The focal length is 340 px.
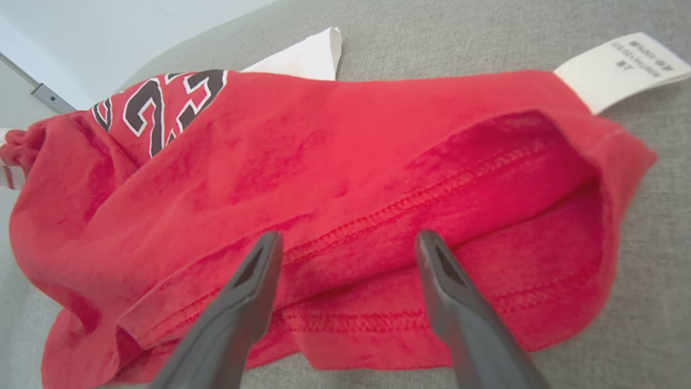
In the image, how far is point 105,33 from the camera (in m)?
0.808

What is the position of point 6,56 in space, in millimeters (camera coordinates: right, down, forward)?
(-905, -370, 894)

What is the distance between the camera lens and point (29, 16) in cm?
82.6

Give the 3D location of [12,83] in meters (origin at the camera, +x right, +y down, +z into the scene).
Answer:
(-0.911, -0.303, 0.919)

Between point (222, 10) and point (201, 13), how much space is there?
0.053m

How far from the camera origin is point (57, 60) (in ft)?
3.143

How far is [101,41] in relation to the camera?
2.747 ft

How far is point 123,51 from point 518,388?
1.055m

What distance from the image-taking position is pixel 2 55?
88.5cm

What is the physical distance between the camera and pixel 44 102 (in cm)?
99.2

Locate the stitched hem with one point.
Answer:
[403,204]

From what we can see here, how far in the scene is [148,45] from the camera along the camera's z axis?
80.8cm

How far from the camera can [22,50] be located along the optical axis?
0.924 meters
